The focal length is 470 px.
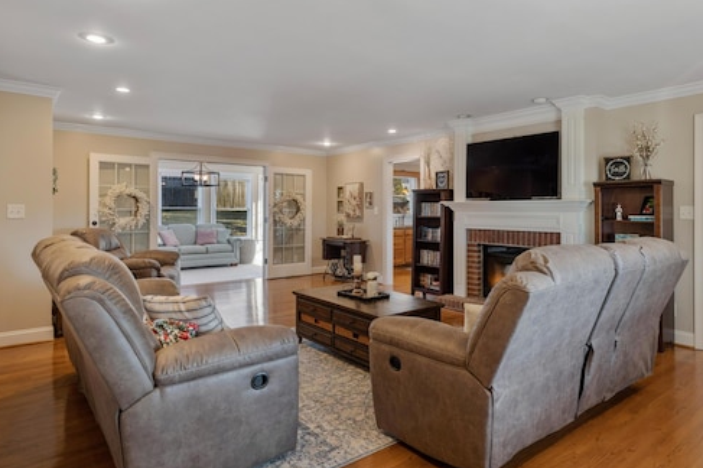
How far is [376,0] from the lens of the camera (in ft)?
8.43

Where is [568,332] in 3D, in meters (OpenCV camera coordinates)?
(1.00, 0.45, 2.13)

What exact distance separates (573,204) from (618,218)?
443 mm

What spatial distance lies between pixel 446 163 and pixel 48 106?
4.44 m

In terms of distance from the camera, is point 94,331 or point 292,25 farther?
point 292,25

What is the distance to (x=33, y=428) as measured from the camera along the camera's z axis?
9.12 feet

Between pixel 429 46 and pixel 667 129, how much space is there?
259 centimetres

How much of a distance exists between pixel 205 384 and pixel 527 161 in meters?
4.19

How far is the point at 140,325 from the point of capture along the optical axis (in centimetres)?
191

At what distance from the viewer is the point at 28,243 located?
445 cm

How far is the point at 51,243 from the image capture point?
2730mm

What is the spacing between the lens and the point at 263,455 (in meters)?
2.17

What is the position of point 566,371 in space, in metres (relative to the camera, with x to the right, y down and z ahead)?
(1.06, 0.68, 2.29)

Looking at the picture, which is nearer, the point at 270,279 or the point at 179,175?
the point at 270,279

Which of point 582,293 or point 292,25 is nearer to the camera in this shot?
point 582,293

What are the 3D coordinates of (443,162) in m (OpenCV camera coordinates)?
(1.26, -0.97, 6.31)

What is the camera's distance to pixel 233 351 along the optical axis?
6.77 ft

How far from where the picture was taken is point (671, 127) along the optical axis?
4.16 m

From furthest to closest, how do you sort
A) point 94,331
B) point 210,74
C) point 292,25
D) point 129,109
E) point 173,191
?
point 173,191 > point 129,109 > point 210,74 > point 292,25 > point 94,331

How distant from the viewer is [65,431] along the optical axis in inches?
108

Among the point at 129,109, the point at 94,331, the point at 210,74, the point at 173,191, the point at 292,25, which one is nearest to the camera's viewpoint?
the point at 94,331

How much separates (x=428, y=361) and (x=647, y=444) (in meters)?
1.31

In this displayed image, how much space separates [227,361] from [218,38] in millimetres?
2227
